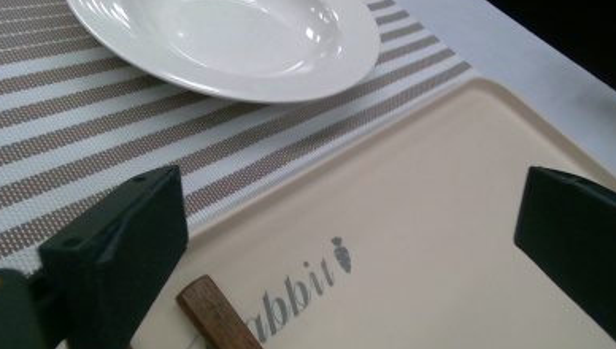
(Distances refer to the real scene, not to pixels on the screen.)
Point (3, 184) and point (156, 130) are 72 mm apart.
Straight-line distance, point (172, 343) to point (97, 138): 115 mm.
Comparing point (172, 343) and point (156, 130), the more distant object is point (156, 130).
